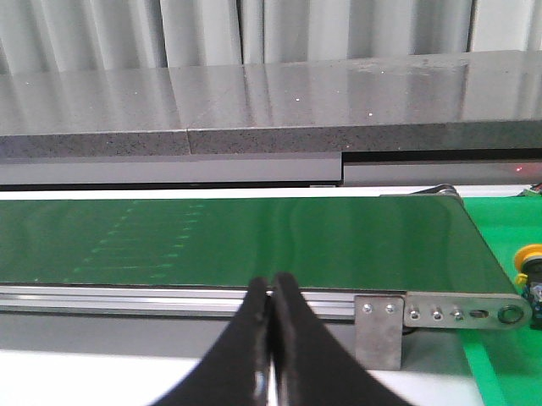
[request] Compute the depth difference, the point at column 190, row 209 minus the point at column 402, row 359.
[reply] 106 mm.
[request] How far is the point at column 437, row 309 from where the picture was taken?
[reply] 284 mm.
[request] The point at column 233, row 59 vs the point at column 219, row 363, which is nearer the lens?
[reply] The point at column 219, row 363.
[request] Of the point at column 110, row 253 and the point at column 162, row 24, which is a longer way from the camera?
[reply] The point at column 162, row 24.
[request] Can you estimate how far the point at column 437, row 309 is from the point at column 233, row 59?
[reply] 1049 mm.
